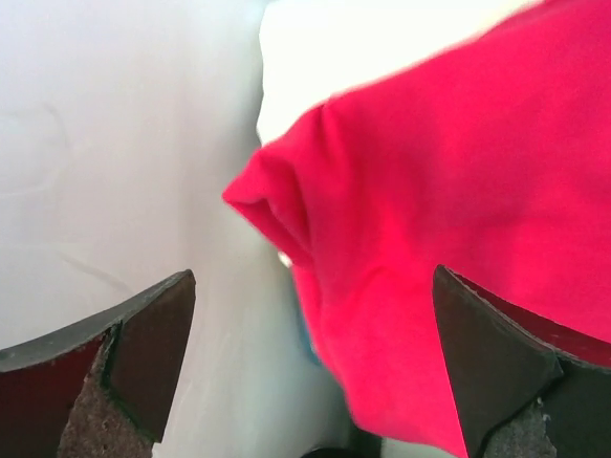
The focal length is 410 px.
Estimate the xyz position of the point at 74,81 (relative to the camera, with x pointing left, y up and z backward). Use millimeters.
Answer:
(86, 55, -154)

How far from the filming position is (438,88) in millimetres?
175

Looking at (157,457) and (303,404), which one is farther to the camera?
(303,404)

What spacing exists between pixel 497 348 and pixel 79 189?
0.15 metres

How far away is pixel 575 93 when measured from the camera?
0.15 metres

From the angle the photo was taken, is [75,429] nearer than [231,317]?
Yes

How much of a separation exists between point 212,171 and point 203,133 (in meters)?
0.02

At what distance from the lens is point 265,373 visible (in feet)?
0.92

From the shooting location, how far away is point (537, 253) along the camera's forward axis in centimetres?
17.4

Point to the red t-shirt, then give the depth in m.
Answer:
(479, 174), 0.174 m

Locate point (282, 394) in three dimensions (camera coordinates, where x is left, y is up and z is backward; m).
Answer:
(0.017, -0.121, -0.300)

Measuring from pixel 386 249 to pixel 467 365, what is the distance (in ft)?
0.32

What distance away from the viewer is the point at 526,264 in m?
0.18

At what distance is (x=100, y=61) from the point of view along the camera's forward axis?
16.1 centimetres

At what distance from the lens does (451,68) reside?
17.3cm

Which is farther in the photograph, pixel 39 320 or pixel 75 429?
pixel 39 320

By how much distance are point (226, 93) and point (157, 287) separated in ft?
0.44

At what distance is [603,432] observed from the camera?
0.197ft
